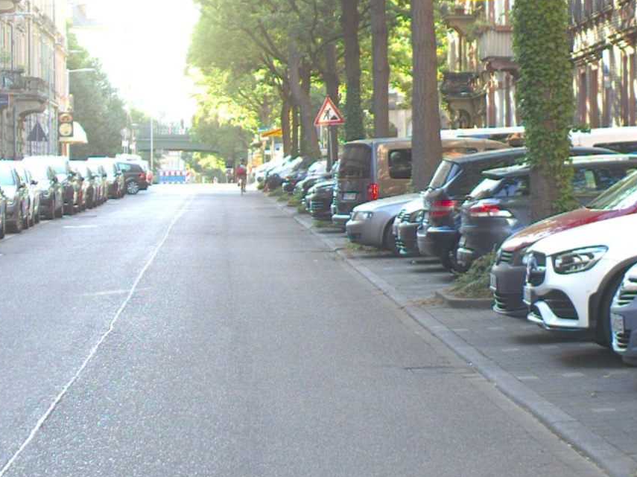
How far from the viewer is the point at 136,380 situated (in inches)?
710

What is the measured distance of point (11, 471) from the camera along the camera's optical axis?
41.1 feet

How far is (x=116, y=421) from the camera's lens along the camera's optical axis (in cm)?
1509

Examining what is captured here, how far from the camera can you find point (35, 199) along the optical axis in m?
52.8

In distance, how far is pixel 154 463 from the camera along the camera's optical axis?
13114 mm

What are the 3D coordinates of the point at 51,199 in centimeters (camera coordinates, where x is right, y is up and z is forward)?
(-593, 87, 5661)

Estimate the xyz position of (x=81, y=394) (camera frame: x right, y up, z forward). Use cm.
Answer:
(-156, -102, 1681)

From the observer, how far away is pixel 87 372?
61.3 ft

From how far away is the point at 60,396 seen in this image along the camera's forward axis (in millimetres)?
16800

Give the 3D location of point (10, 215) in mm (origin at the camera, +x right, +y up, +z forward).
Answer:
(-5628, 423, 46624)

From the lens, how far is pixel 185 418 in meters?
15.3

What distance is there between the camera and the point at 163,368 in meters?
18.9
